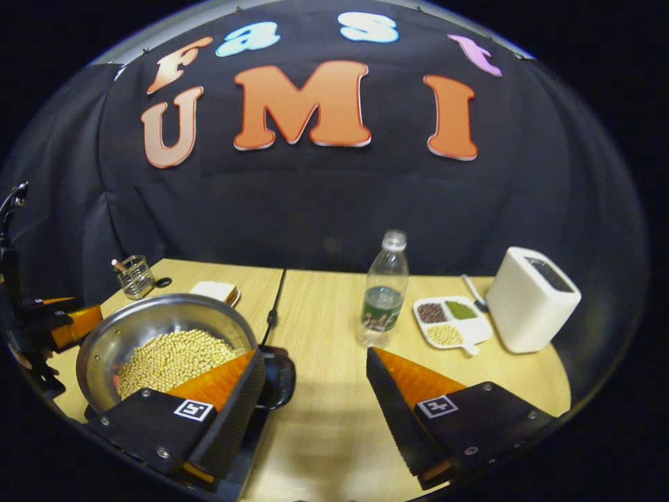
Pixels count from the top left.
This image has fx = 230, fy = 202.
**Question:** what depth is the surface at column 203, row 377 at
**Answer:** 0.086 m

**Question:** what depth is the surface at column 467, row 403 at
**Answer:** 0.060 m

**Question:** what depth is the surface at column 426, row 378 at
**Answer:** 0.093 m

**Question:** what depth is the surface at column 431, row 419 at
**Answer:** 0.055 m

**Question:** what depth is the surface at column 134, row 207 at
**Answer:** 0.636 m

